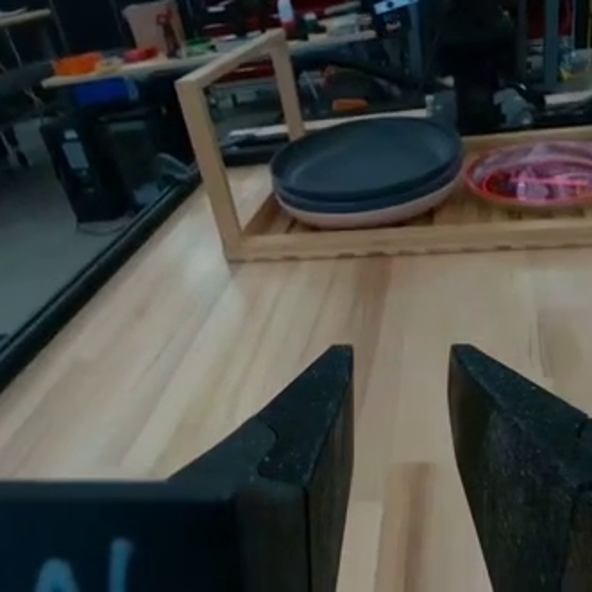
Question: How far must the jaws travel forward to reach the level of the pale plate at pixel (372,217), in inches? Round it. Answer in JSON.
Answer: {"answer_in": 16}

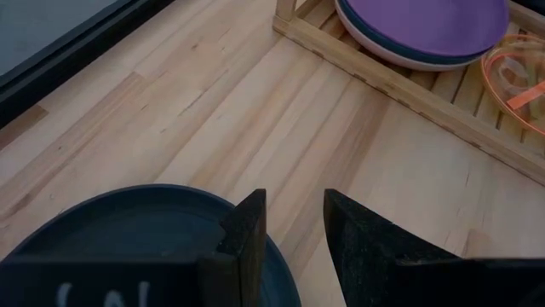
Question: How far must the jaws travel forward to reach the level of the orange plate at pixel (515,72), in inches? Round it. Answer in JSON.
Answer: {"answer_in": 10}

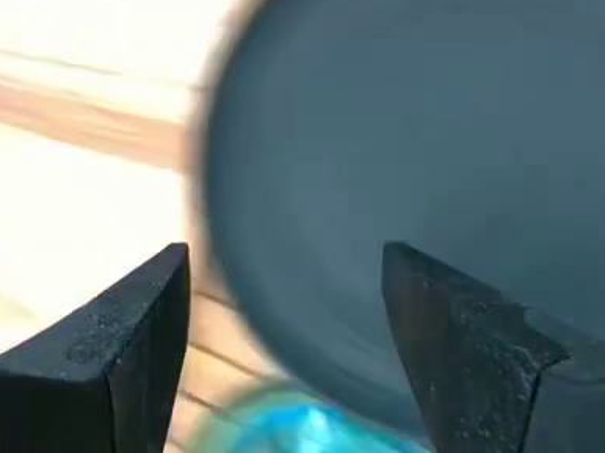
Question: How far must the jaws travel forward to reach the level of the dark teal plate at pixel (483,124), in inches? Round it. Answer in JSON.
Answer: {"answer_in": 3}

